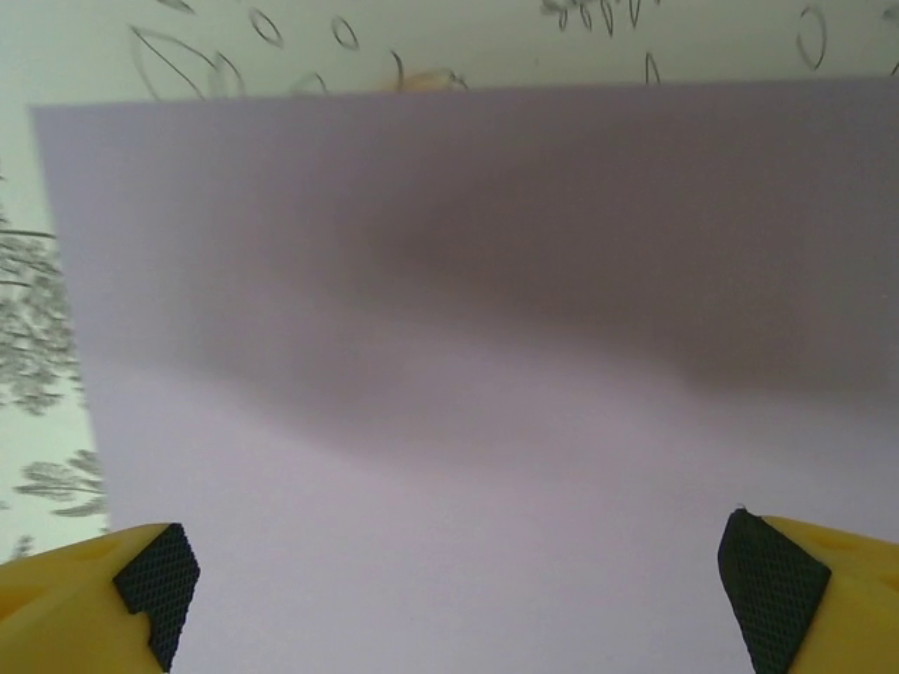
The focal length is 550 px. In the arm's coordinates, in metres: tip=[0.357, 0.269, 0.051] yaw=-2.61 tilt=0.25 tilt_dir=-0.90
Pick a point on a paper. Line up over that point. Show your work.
Paper: pixel (454, 371)
Where the gripper would land: (463, 461)
Error right in the image ≈ -0.002 m
Error up in the image ≈ 0.022 m
Image right, in the arm's axes = (cos(yaw), sin(yaw)) = (cos(-2.61), sin(-2.61)) = (-0.862, -0.507)
Image up, in the arm's axes = (-sin(yaw), cos(yaw)) = (0.507, -0.862)
Move = error right · image right + error up · image up = -0.002 · (-0.862, -0.507) + 0.022 · (0.507, -0.862) = (0.013, -0.018) m
Target = tip + move = (0.357, 0.269) + (0.013, -0.018) = (0.370, 0.251) m
Distance to move = √(0.013² + (-0.018)²) = 0.022 m
Lined up before the move (within 0.02 m)? 0.022 ≥ 0.02, so no
